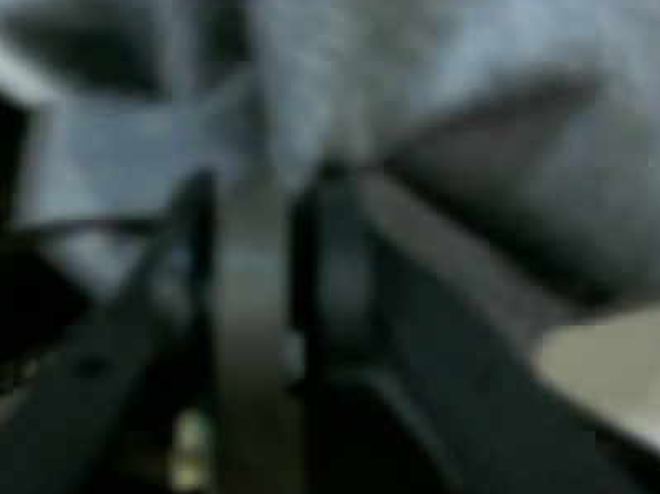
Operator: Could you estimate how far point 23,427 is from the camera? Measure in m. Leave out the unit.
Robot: 0.074
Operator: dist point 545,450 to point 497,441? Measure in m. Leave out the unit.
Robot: 0.004
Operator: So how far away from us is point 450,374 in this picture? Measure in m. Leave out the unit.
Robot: 0.081
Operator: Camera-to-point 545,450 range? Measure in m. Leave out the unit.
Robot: 0.072
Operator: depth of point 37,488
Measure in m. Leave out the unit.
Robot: 0.067
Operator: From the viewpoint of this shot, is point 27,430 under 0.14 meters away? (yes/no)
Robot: yes
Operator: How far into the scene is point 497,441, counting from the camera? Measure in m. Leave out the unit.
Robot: 0.073
